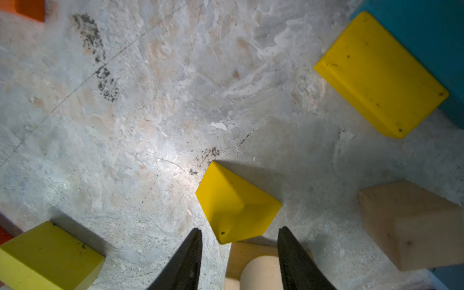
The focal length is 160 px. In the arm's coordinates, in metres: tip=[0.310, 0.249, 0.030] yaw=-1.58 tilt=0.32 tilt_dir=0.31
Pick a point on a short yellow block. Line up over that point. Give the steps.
Short yellow block: at (366, 65)
Spot straight below the gripper: (235, 236)
Offset right in the picture ≈ 0.067 m
Offset up in the picture ≈ 0.090 m
Picture right, in the arm's axes = (cos(yaw), sin(yaw)) = (cos(-1.58), sin(-1.58)) = (-0.009, -1.000)
Picture up, in the arm's axes = (-sin(yaw), cos(yaw)) = (1.000, -0.009)
Move = offset right × picture right + offset up × picture up = 0.067 × (-0.009, -1.000) + 0.090 × (1.000, -0.009) = (0.089, -0.068) m
New position = tip + move = (0.310, 0.249) + (0.089, -0.068) = (0.399, 0.181) m
Length of the move = √(0.089² + (-0.068)²) = 0.112 m
Lined up already (within 0.02 m)? 0.112 ≥ 0.02, so no
